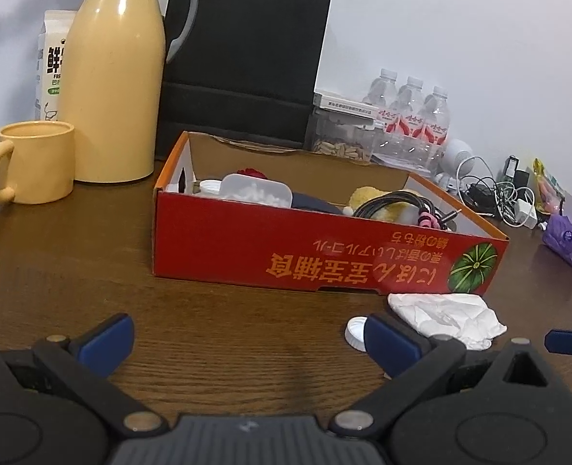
Prompt: Find out if pixel <348, 450> is farther than 3.4 in from the camera
[a] Yes [b] No
Response: [b] No

Prompt: Note to self: check how much farther pixel <236, 332> is from the camera than pixel <367, 400>.
[a] 6 in [b] 4 in [c] 2 in
Response: [a] 6 in

Prompt: Which is more close to camera, pixel <350, 20> or pixel <494, 164>?
[a] pixel <494, 164> [b] pixel <350, 20>
Response: [b] pixel <350, 20>

Prompt: What's the z-distance of pixel <150, 425> from the camera? A rough figure will do.
Response: 2 in

Prompt: What's the 3D distance pixel <348, 450> to pixel <350, 20>?
[a] 54 in [b] 28 in
Response: [b] 28 in

